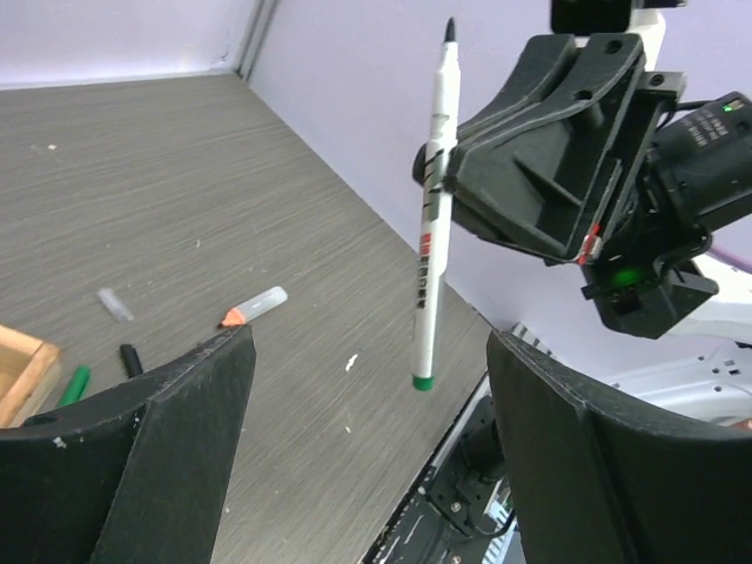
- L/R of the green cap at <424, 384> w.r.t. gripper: right
